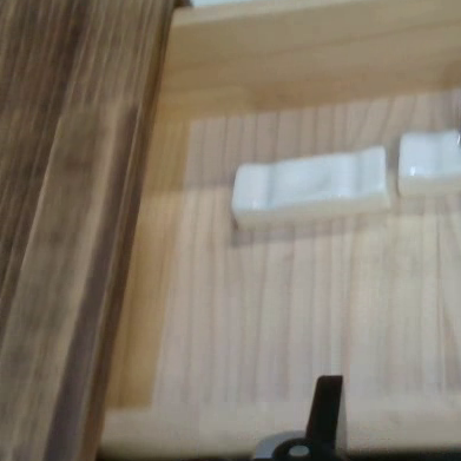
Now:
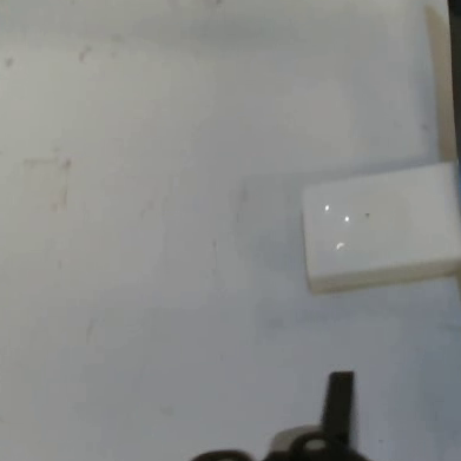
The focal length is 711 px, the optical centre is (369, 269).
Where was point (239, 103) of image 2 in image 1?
out of view
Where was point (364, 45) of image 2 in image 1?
out of view
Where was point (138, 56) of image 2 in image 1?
out of view
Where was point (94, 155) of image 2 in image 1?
out of view
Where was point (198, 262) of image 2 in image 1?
out of view
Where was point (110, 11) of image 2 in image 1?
out of view
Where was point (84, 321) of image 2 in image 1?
out of view
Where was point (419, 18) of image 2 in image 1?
out of view
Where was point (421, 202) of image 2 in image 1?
out of view
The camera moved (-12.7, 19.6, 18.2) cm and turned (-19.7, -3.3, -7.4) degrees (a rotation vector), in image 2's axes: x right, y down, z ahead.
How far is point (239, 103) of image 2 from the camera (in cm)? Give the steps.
Same point in image 1: out of view, so can't triangulate
Depth: about 25.2 cm
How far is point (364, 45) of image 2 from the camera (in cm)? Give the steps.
Same point in image 1: out of view, so can't triangulate
Depth: about 24.8 cm
